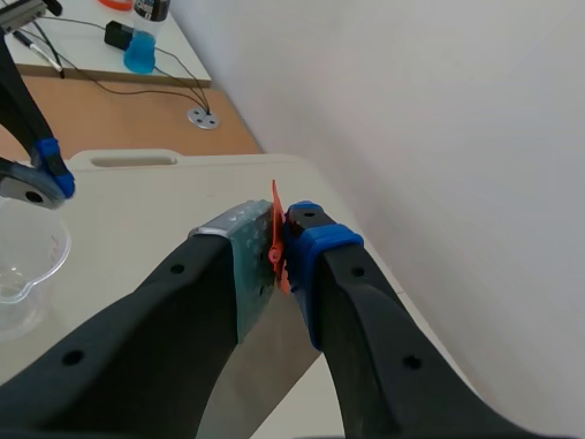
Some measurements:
Hey, which is nearer the camera, the spot at pixel (446,105) or the spot at pixel (233,275)?
spot at pixel (233,275)
Between the spot at pixel (332,46) and the spot at pixel (101,13), which is nearer the lens?
spot at pixel (332,46)
How far is it from the spot at pixel (446,105) over to the spot at pixel (332,46) in centimeters? Leave out the unit.
27.6
